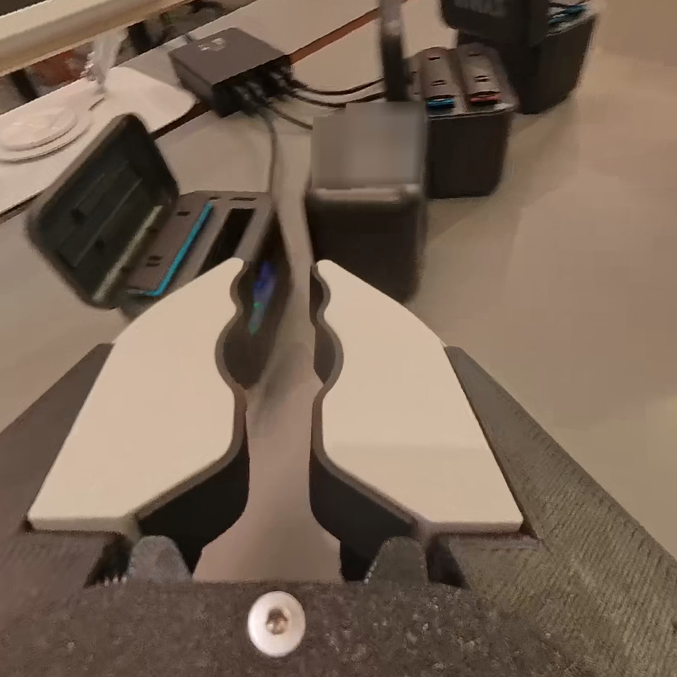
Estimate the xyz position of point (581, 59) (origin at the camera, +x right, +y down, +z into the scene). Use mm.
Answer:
(144, -171, 289)

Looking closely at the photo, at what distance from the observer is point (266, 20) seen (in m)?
0.468

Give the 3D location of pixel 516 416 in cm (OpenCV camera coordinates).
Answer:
(2.9, 1.2, 8.5)

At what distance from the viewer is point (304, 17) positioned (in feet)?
1.500

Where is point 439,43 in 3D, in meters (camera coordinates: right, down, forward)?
(0.080, -0.248, 0.383)

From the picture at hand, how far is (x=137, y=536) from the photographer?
0.062m

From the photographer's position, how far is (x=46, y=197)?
5.51 inches

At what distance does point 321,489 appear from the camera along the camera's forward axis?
76 mm

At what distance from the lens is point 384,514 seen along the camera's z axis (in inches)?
2.71

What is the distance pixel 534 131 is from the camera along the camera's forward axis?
0.293 metres

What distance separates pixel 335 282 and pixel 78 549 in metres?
0.076

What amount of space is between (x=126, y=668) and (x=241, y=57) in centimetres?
39.9

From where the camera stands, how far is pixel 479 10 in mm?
265

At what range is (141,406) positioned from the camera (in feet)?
0.253
